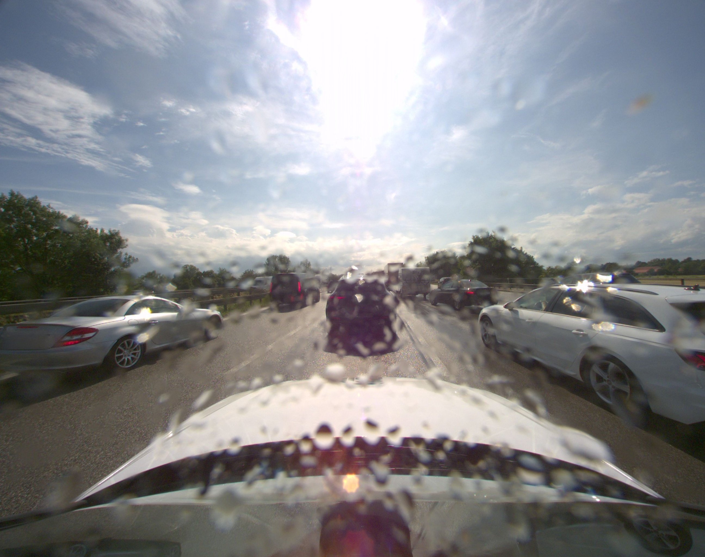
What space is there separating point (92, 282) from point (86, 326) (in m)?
35.5

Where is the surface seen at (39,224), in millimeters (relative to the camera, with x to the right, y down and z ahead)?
(-27444, -4474, 22761)

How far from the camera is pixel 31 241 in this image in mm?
22278

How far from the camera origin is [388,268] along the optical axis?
1702 inches

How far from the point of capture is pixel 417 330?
7694 millimetres

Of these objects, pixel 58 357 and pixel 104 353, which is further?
pixel 104 353

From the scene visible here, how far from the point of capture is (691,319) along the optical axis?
2.42 metres

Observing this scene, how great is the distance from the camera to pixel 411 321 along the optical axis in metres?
9.29

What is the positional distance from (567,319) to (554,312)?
0.29 metres

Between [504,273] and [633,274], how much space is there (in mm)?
32203

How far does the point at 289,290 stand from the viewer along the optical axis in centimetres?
1414

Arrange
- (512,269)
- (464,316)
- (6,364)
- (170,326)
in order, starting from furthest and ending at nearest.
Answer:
(512,269) → (464,316) → (170,326) → (6,364)

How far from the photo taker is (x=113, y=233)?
110 feet

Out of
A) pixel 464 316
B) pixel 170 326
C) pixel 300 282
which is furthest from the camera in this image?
pixel 300 282

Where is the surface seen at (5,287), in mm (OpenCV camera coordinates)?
(-28876, 890, 21618)

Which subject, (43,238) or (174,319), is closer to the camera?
(174,319)

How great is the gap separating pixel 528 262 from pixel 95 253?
5697 cm

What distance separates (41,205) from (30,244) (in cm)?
475

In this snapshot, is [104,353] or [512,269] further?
[512,269]

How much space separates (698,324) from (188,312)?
26.6 ft

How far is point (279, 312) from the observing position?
1271 cm

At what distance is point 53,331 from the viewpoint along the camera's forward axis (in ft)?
12.3

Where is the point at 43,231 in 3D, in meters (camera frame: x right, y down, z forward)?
(-26.87, -3.87, 22.57)
